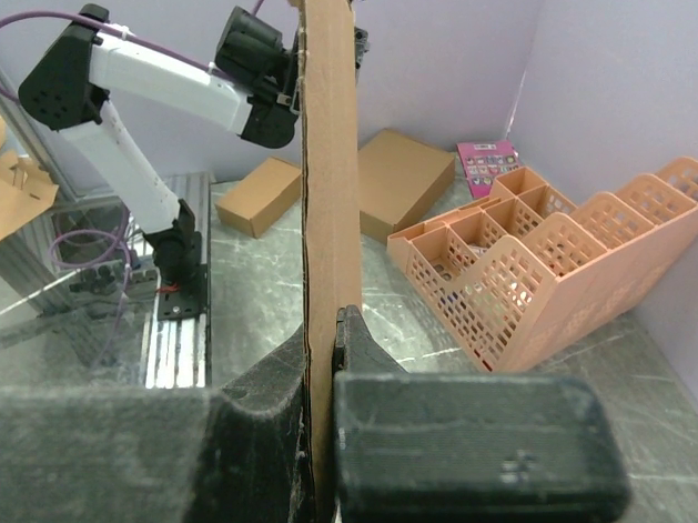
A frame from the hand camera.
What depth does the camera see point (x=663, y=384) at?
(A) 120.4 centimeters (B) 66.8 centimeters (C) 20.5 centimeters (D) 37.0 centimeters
B
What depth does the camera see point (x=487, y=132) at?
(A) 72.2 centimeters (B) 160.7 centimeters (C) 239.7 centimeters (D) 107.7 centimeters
D
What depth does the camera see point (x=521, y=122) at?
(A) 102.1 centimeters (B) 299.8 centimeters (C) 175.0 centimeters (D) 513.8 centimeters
A
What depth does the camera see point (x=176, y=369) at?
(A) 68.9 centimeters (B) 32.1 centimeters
A
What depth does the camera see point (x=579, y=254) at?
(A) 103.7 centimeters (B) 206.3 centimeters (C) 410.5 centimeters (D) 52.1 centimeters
D
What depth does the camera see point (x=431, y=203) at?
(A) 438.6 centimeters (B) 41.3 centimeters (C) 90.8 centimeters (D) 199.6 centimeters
C
